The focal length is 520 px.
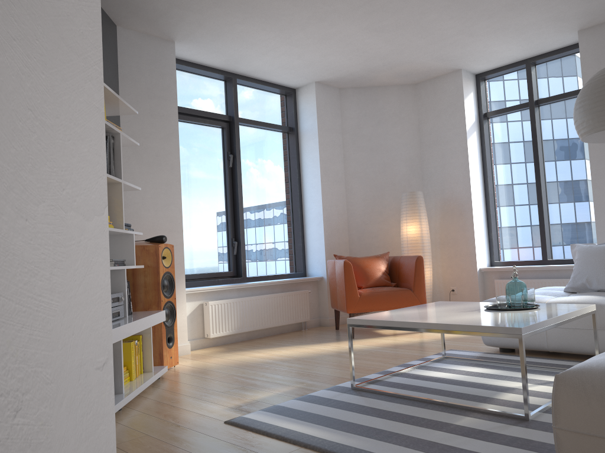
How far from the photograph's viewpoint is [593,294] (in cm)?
402

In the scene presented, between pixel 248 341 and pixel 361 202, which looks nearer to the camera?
pixel 248 341

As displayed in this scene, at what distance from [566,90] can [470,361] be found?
3.70 meters

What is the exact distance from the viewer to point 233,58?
5580mm

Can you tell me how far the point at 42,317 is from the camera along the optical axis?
0.96ft

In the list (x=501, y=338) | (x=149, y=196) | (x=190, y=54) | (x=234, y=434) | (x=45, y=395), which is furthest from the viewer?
(x=190, y=54)

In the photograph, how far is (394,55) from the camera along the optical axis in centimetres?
574

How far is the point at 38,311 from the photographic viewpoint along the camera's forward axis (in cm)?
29

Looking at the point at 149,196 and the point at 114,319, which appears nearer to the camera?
the point at 114,319

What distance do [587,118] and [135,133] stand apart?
11.7ft

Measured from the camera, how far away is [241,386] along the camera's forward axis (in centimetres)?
351

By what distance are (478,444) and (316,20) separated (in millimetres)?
3869

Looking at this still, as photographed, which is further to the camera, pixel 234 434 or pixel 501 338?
pixel 501 338

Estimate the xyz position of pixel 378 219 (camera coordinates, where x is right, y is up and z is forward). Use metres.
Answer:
(0.97, 0.09, 6.66)

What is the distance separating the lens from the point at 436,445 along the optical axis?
7.26 ft

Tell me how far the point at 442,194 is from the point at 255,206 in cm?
231

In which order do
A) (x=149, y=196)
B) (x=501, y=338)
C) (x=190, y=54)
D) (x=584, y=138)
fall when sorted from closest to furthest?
(x=584, y=138) → (x=501, y=338) → (x=149, y=196) → (x=190, y=54)

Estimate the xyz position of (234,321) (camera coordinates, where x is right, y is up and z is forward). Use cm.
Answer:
(-70, -97, 535)

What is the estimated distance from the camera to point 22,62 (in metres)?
0.29

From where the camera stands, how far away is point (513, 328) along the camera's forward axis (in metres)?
2.51

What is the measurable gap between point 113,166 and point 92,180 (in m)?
3.46

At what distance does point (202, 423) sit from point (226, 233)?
10.9ft

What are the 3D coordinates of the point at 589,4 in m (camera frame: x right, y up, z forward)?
(2.63, 2.03, 4.79)
